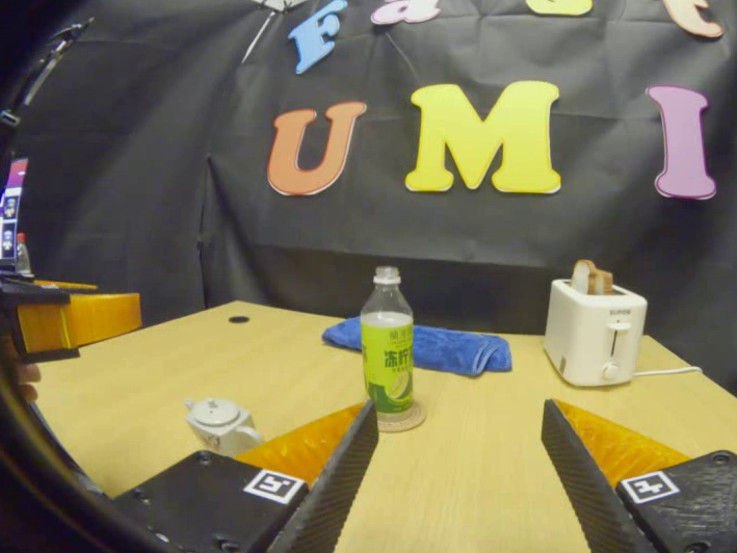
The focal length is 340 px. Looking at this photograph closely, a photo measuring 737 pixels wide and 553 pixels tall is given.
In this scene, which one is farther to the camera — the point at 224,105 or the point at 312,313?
the point at 224,105

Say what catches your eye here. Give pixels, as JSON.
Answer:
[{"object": "water bottle", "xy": [387, 350]}]

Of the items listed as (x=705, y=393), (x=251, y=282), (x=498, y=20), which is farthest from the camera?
(x=251, y=282)

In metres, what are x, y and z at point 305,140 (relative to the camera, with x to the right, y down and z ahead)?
(-0.202, -0.422, 0.865)

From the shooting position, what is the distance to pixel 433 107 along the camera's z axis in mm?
675

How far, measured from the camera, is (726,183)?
34.4cm

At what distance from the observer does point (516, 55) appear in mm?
572

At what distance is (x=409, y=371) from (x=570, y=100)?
2.251 ft

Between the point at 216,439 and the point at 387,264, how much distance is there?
588 millimetres

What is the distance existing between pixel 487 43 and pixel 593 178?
0.489m

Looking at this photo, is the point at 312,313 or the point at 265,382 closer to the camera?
the point at 265,382

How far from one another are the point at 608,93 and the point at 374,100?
57.3 cm

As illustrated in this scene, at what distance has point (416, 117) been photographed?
2.290 ft

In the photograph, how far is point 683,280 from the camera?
44.6 cm

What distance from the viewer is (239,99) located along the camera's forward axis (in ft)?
3.446

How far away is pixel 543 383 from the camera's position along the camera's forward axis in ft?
1.464

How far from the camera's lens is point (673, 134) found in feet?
1.274

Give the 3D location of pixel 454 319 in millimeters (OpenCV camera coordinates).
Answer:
(189, 110, 717)
